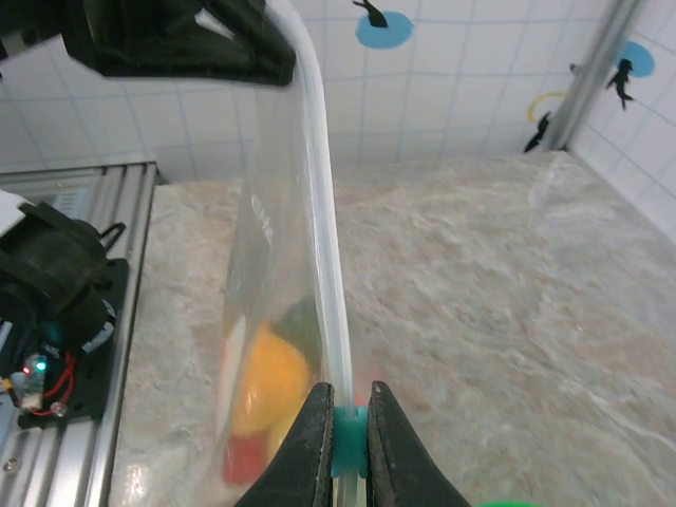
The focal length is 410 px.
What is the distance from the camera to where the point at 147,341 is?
43.5 centimetres

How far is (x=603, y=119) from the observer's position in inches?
27.84

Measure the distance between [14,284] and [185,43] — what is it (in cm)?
27.8

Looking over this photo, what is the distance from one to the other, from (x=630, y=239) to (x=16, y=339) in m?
0.780

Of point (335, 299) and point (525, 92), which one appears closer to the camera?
point (335, 299)

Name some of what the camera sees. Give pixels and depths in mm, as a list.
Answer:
- strip (322, 233): 112 mm

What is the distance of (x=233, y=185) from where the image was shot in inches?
24.76

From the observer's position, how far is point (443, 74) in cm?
65.6

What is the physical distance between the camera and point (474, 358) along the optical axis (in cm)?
44.0

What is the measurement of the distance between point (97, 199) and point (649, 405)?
2.370 feet

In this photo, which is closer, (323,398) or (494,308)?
(323,398)

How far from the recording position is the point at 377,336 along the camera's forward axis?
45.4cm

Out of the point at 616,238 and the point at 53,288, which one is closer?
the point at 53,288

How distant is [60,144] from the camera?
0.600 meters

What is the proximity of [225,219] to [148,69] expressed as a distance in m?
0.433

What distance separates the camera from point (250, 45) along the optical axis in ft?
0.452

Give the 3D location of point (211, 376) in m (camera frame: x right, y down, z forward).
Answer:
(-0.130, 0.122, 0.412)

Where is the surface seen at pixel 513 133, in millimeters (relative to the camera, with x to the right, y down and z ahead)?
(323, -227, 773)
